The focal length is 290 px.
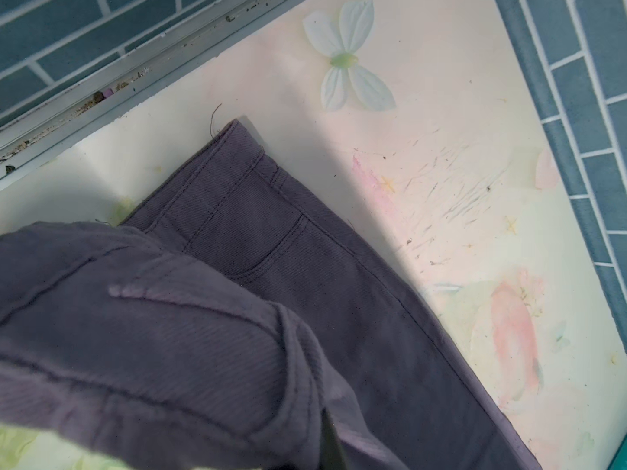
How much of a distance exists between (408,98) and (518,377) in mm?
405

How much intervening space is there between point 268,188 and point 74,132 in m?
0.16

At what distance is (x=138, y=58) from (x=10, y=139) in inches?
4.50

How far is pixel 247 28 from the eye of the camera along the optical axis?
269 mm

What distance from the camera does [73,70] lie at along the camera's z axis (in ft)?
0.78

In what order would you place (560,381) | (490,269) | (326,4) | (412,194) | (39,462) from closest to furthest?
(39,462) → (326,4) → (412,194) → (490,269) → (560,381)

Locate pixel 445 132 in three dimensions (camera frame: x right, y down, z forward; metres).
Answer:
(0.157, -0.114, 0.357)

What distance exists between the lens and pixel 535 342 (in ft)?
1.47

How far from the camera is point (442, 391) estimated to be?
1.212 feet

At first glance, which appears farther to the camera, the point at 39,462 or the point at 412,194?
the point at 412,194

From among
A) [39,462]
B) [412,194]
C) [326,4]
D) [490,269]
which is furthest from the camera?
[490,269]

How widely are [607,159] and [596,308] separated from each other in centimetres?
25.7

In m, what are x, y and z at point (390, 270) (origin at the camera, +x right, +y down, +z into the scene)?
(0.086, 0.038, 0.332)

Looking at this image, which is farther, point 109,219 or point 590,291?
point 590,291

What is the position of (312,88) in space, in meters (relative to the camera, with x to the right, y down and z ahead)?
(-0.002, -0.134, 0.290)

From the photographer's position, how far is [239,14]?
27.4 centimetres

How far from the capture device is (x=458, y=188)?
370 millimetres

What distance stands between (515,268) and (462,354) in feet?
0.46

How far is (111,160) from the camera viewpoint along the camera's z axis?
0.23m

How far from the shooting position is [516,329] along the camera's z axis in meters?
0.43

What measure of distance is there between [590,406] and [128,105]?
2.588ft

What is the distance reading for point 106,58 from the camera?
0.25m

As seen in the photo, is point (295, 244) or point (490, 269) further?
point (490, 269)
